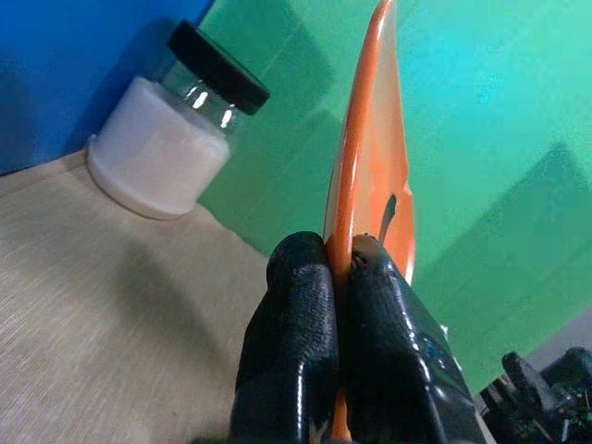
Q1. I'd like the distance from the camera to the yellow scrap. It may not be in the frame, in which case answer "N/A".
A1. N/A

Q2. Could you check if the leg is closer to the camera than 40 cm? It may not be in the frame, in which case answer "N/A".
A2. N/A

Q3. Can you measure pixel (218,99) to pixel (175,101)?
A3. roughly 3.7 cm

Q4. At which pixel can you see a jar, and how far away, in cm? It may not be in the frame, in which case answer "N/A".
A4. (166,129), 32.6 cm

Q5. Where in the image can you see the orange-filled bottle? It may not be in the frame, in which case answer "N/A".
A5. N/A

